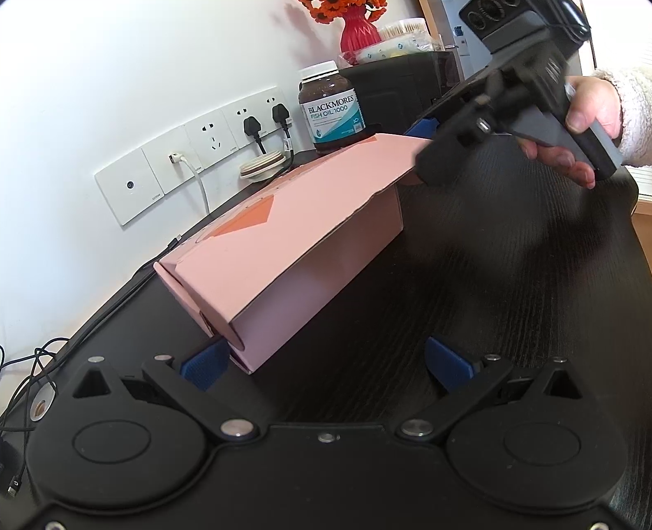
Camera-to-dark wood-grain desk near <511, 285> range in metres? Number only. 0.169
In this image, is the fish oil bottle near <331, 107> over 0.87 meters away from the camera? No.
Depth estimate for the spot at pixel <177, 144>, please. Measure in metres. Number only. 0.428
Between the spot at pixel <300, 342> and the spot at pixel <327, 5>, which is further from where the shot was taken? spot at pixel <327, 5>
Of the spot at pixel <339, 117> and the spot at pixel <315, 24>, which has the smaller depth? spot at pixel <339, 117>
what depth is the spot at pixel <572, 158> at
Measure in metres. Number only. 0.165
I want to know how far the spot at pixel <366, 371> is from the camera. Measure in metres. Number only. 0.158
